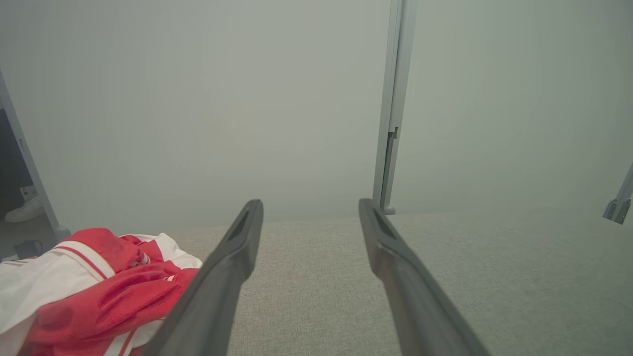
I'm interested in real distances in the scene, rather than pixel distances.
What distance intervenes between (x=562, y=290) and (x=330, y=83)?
611 mm

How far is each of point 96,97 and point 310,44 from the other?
1.825ft

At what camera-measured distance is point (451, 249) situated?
14.67 inches

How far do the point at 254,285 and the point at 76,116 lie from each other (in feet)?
2.26

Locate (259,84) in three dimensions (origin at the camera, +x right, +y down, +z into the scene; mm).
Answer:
(-146, -272, 630)

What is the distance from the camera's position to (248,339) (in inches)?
9.34

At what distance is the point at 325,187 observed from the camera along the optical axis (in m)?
0.76

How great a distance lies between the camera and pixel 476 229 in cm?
43.4

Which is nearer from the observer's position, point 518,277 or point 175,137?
point 518,277

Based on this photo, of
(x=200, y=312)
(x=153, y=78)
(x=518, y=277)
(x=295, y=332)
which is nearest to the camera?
(x=200, y=312)

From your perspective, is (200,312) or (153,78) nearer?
(200,312)

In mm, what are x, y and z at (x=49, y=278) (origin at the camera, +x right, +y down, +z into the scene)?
(-234, 79, 200)

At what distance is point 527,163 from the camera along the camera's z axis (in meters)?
0.82

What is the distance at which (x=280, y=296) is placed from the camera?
0.29 metres

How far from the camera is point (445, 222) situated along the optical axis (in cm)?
46.7

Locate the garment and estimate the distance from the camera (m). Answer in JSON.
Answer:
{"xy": [94, 291], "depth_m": 0.195}

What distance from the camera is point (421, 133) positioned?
0.74 meters

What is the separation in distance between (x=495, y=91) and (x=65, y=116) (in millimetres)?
1200
